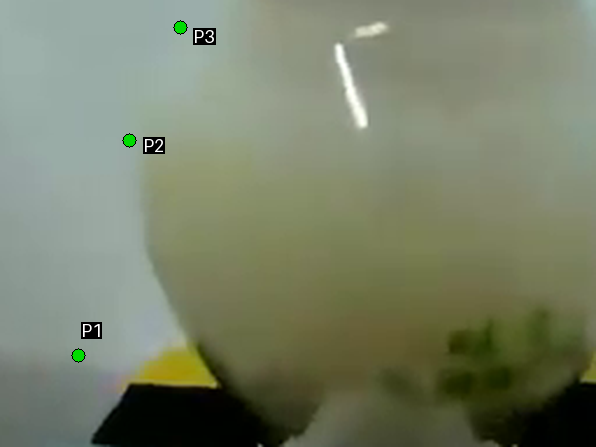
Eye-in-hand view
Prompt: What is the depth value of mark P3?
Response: approximately 101 millimeters

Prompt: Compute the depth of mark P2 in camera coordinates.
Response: approximately 117 millimeters

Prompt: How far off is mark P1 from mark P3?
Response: approximately 111 millimeters

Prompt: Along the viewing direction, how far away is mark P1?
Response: approximately 149 millimeters

